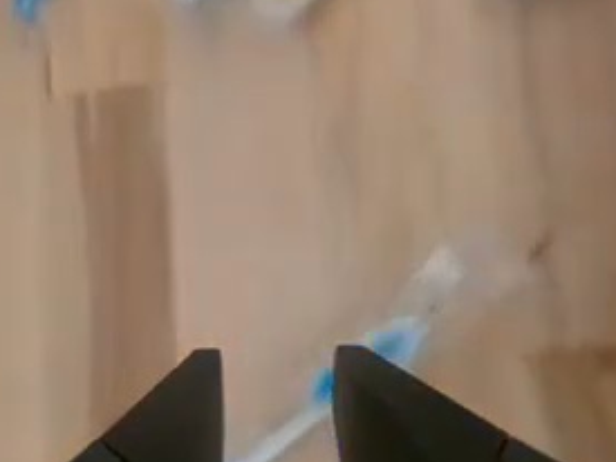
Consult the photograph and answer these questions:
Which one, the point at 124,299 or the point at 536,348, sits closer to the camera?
the point at 536,348

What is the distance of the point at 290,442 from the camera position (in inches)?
7.54

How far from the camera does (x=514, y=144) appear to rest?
0.190 metres

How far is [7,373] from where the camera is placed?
0.689ft

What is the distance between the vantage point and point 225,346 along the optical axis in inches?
7.81

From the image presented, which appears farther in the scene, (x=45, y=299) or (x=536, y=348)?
(x=45, y=299)

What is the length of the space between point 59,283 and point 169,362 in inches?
1.67

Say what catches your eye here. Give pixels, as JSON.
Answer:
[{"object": "blue-and-white toothbrush", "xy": [395, 344]}]

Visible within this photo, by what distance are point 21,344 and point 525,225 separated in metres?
0.146

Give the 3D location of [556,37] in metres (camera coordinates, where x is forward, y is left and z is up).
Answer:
(0.191, -0.062, 0.049)

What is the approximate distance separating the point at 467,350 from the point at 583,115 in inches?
2.54

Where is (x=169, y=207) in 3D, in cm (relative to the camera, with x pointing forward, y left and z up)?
(20.7, 4.0, 0.7)

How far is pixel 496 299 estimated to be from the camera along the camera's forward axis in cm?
18.6

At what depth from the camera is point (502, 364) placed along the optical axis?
0.604ft

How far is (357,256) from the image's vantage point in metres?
0.194

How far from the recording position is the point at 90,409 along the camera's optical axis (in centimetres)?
20.3
